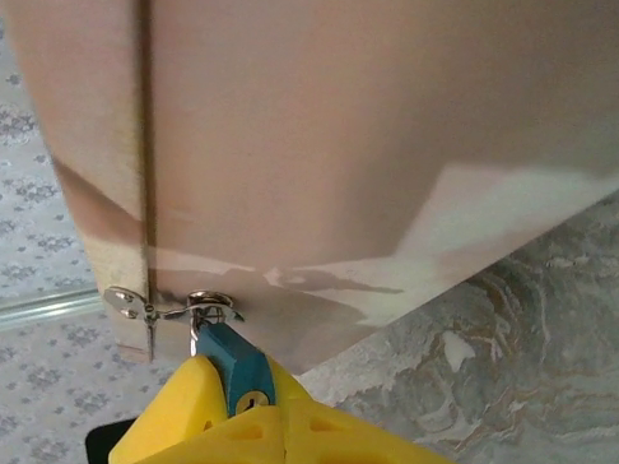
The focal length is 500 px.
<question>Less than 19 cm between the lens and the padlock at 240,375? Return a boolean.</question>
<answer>true</answer>
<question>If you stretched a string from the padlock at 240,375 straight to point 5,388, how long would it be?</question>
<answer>78 cm</answer>
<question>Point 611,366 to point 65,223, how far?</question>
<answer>68 cm</answer>
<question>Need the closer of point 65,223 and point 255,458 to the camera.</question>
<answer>point 255,458</answer>
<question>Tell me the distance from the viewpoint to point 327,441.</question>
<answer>7 cm</answer>
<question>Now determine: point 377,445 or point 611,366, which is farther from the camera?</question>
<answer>point 611,366</answer>
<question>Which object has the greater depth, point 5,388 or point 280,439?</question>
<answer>point 5,388</answer>
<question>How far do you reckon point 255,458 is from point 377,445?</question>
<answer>2 cm</answer>
